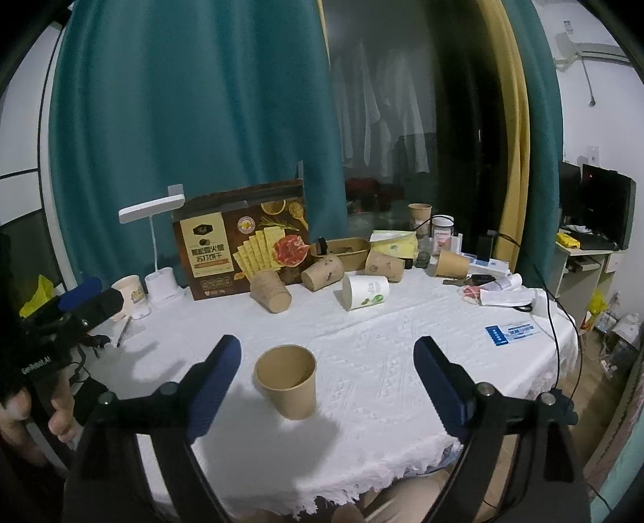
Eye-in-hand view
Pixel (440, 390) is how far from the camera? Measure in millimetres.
Depth: 79mm.
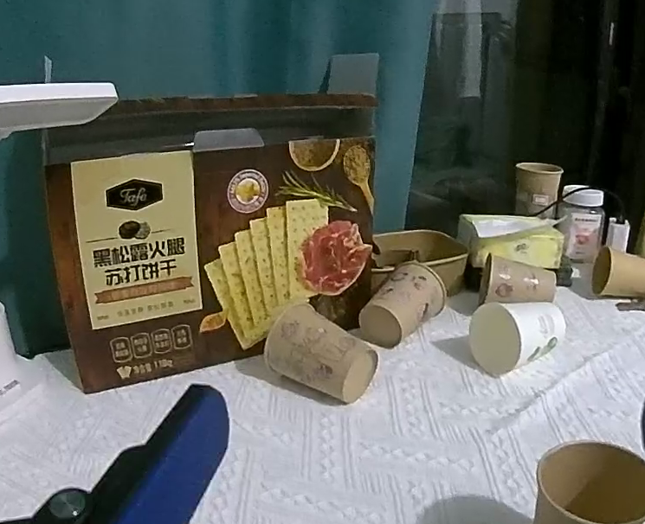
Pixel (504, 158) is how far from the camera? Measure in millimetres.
Depth: 1388mm.
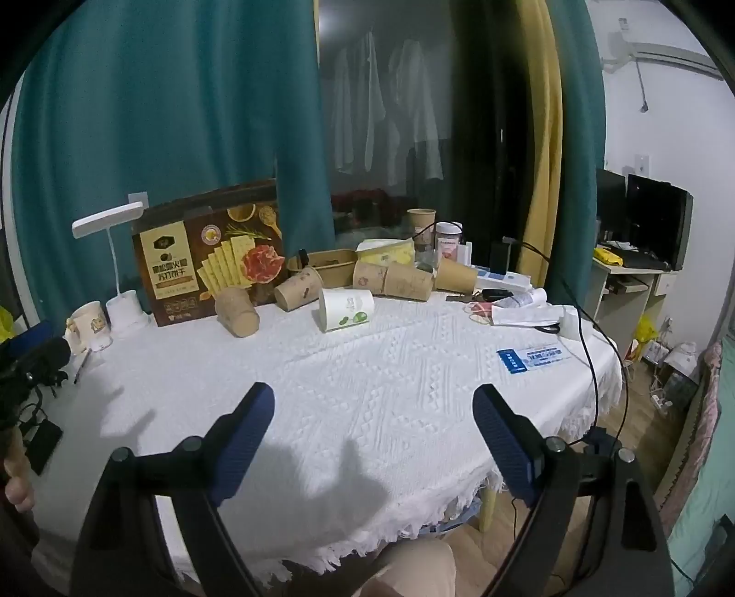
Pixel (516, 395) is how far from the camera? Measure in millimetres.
Depth: 310mm.
